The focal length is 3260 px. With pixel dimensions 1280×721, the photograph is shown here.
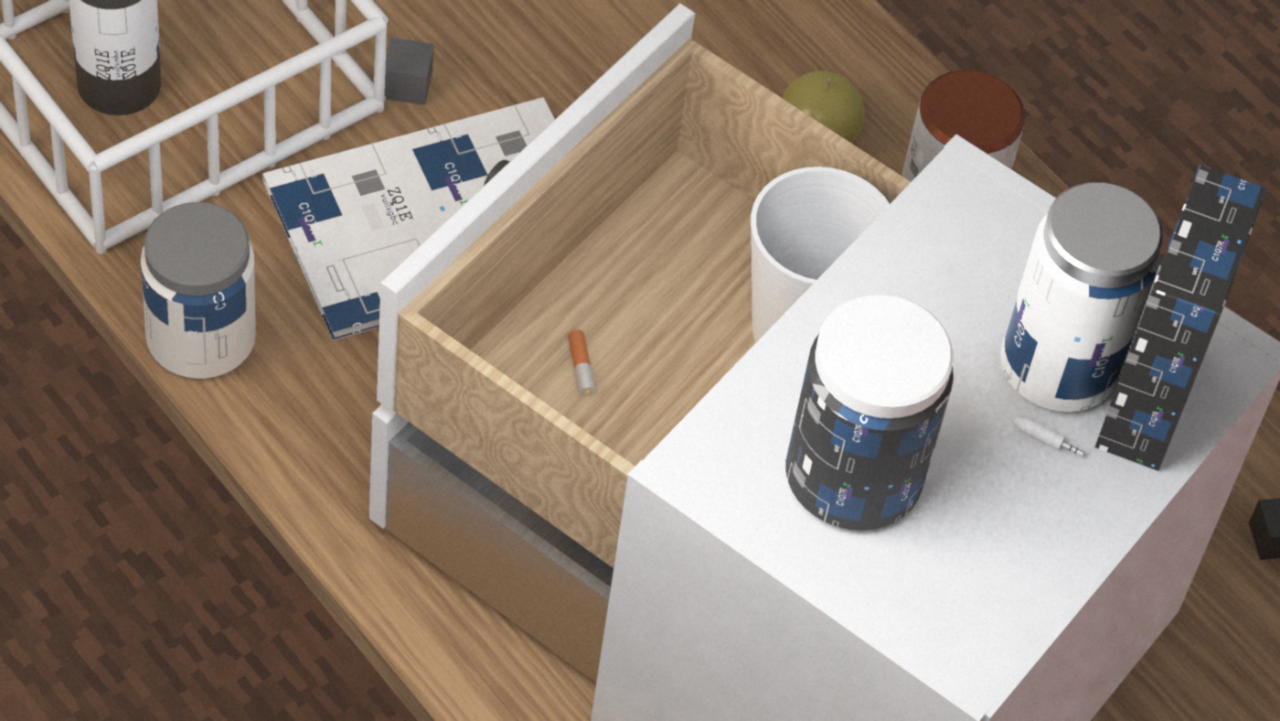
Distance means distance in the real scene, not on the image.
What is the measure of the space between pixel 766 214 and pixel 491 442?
0.223 m

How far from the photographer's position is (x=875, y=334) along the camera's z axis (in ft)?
5.747

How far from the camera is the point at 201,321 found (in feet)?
7.038

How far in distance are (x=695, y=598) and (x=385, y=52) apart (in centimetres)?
58.5

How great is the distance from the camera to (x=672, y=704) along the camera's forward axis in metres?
1.988

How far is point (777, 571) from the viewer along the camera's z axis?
181.1cm

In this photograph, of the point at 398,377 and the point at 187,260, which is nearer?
the point at 398,377

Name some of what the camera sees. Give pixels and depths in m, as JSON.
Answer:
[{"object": "box", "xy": [1180, 317], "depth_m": 1.758}]

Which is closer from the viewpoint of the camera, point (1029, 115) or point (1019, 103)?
point (1019, 103)

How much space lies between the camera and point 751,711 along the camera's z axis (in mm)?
1929

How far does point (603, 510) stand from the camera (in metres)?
1.929

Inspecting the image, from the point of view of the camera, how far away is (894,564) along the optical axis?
5.972 ft

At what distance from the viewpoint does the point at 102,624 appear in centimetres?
287.0

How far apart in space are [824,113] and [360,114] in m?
0.331

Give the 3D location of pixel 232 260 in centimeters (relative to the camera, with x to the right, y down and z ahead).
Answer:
(-26.6, -6.5, 212.8)

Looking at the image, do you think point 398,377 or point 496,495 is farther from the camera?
point 496,495

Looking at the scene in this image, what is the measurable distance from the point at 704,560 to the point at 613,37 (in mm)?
665

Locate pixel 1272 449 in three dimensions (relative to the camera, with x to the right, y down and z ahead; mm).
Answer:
(435, 61, 2248)
